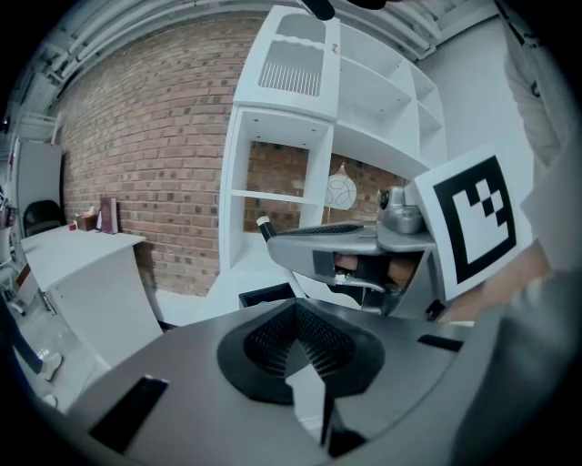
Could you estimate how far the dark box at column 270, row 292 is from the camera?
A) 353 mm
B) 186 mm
B) 186 mm
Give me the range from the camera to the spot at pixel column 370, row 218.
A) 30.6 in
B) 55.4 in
A) 30.6 in
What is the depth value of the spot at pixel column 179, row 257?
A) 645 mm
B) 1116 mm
A) 645 mm
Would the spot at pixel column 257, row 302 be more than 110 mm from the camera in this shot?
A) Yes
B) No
A) Yes
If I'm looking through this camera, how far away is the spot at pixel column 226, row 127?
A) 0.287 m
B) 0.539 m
B) 0.539 m
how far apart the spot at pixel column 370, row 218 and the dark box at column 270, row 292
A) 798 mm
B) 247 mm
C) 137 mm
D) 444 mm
A) 798 mm
